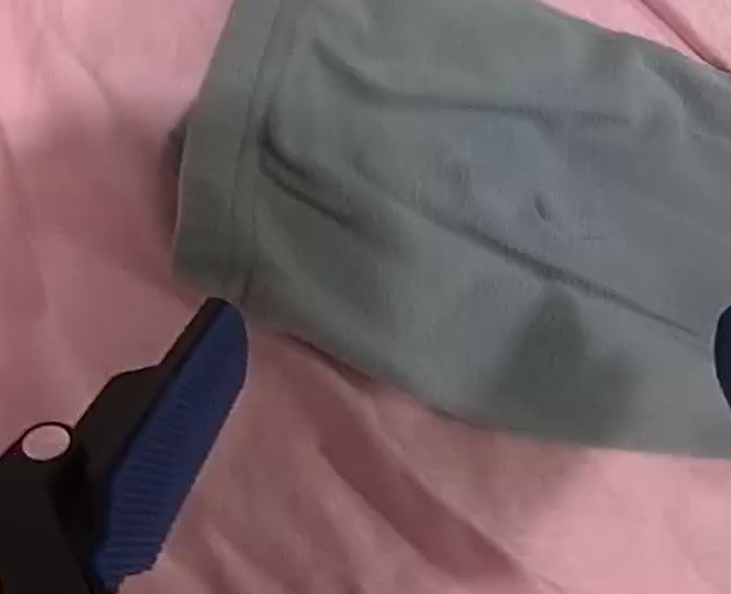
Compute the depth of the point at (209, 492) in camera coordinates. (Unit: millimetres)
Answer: 150 millimetres
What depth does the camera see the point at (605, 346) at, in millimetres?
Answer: 190 millimetres
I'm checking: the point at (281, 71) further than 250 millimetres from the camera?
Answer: nope
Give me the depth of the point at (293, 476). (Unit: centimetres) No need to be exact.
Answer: 16 centimetres
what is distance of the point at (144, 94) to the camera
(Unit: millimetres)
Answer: 177 millimetres
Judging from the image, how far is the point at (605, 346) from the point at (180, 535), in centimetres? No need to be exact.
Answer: 13 centimetres
